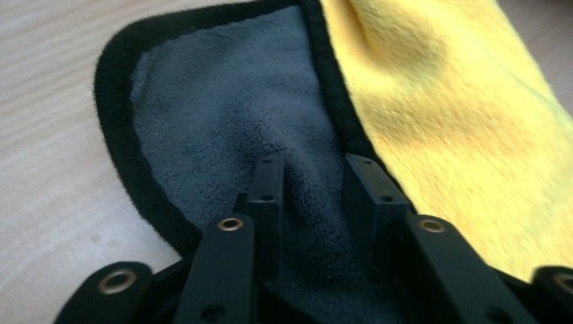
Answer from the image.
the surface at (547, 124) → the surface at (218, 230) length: 14 cm
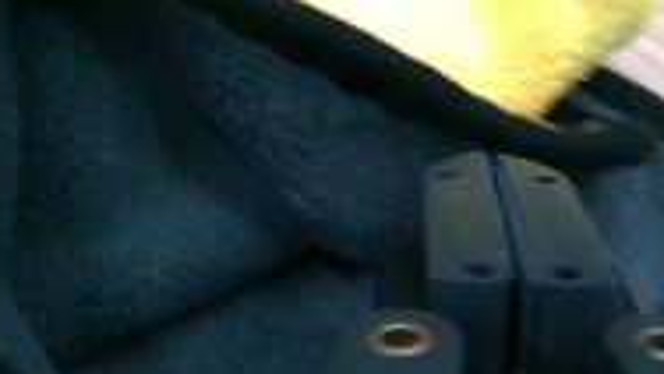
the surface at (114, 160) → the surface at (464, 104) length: 6 cm
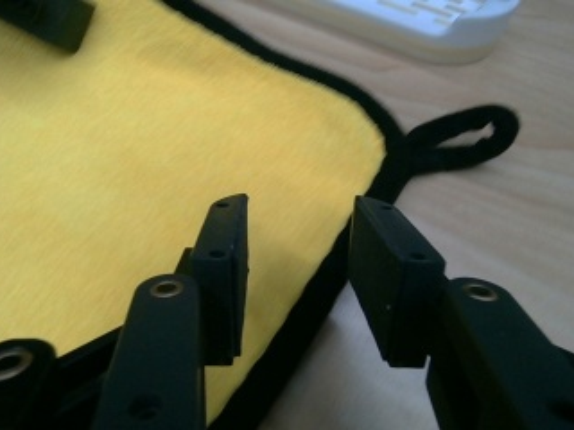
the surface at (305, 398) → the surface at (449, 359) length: 5 cm
